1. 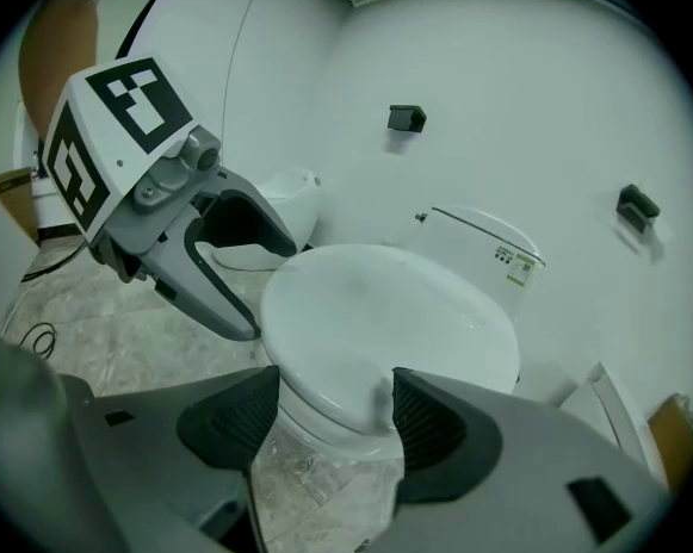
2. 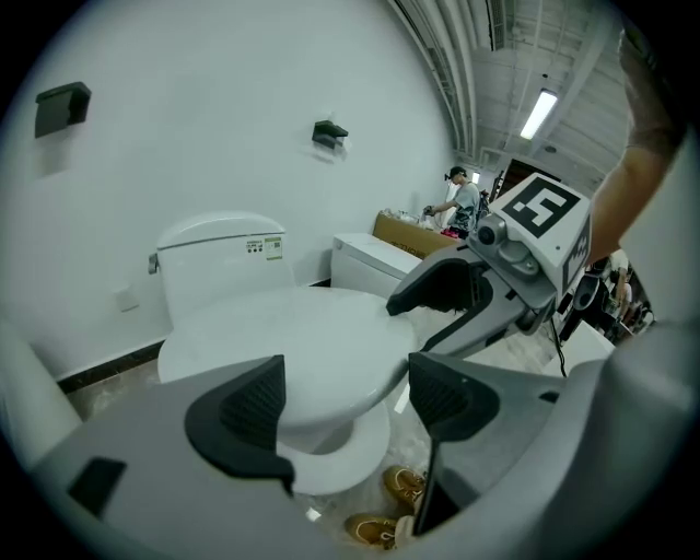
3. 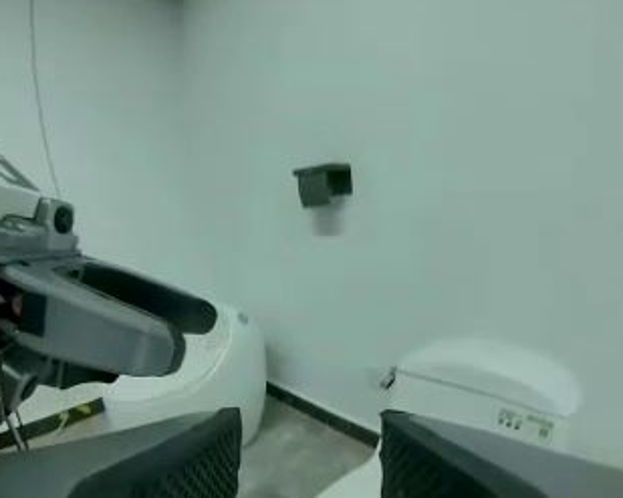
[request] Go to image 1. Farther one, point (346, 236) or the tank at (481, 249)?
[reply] Looks like point (346, 236).
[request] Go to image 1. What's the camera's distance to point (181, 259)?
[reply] Point (181, 259) sits about 7.8 cm away.
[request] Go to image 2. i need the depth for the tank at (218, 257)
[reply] Its depth is about 37.0 cm.
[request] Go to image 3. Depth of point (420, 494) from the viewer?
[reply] Maybe 7.5 cm.
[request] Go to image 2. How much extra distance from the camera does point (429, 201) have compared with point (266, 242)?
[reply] Point (429, 201) is farther by 234.9 cm.
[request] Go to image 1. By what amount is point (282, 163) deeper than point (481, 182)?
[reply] Point (282, 163) is 76.6 cm farther back.
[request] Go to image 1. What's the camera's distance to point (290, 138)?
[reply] I'd estimate 132.1 cm.
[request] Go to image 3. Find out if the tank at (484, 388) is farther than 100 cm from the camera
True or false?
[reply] false
